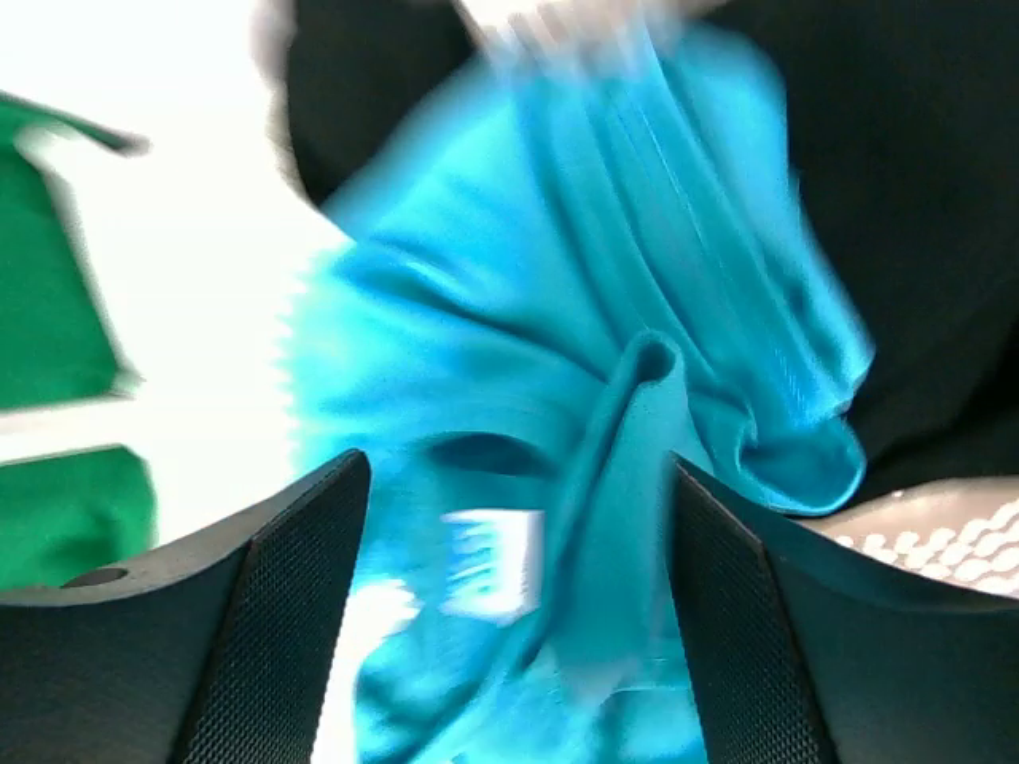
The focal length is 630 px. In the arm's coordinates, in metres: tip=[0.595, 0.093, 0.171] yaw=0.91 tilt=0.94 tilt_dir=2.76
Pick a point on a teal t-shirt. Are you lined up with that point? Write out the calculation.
Teal t-shirt: pixel (637, 462)
Spot straight below the gripper: (547, 446)
Error right in the image ≈ 0.026 m
Error up in the image ≈ -0.003 m
Image right, in the arm's axes = (cos(yaw), sin(yaw)) = (cos(0.91), sin(0.91)) = (0.614, 0.790)
Image up, in the arm's axes = (-sin(yaw), cos(yaw)) = (-0.790, 0.614)
Move = error right × image right + error up × image up = 0.026 × (0.614, 0.790) + (-0.003) × (-0.790, 0.614) = (0.018, 0.019) m
New position = tip + move = (0.595, 0.093) + (0.018, 0.019) = (0.613, 0.112) m
Distance to move = √(0.018² + 0.019²) = 0.026 m
Lined up (within 0.02 m)? 0.026 ≥ 0.02, so no
